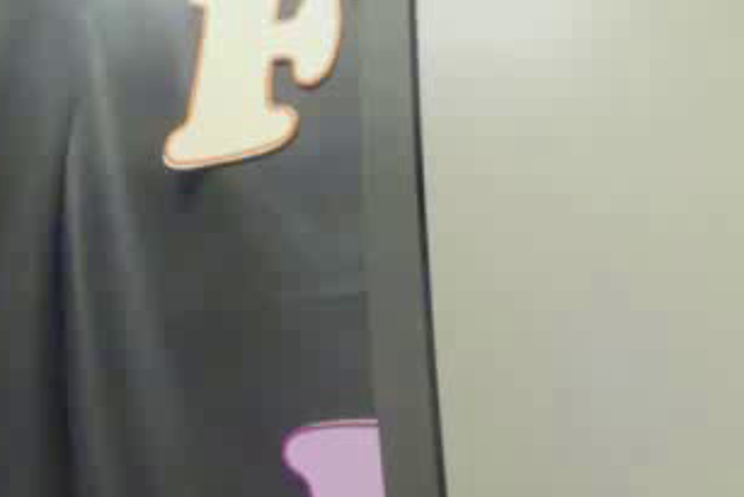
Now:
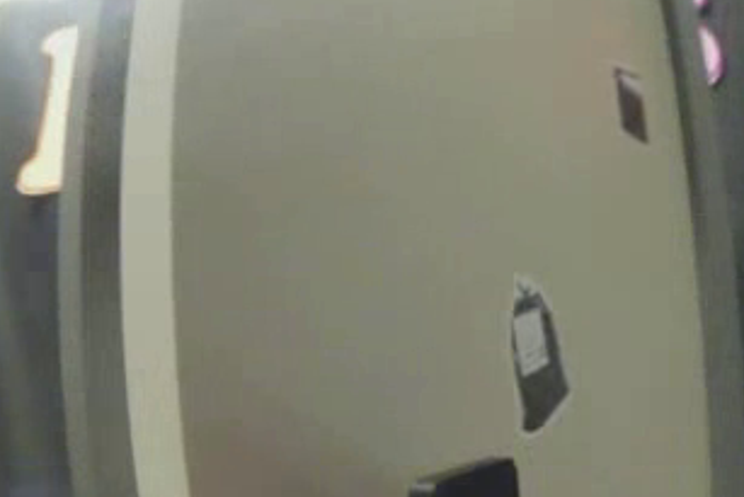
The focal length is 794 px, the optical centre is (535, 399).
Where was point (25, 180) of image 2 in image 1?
[174, 152]
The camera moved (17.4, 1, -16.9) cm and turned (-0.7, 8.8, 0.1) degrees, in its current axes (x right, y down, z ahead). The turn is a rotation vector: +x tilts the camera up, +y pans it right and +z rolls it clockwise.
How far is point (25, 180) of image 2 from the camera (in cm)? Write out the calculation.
Match in image 1: (174, 152)
Lens distortion: too large to triangulate
Depth by eye ≈ 89.9 cm
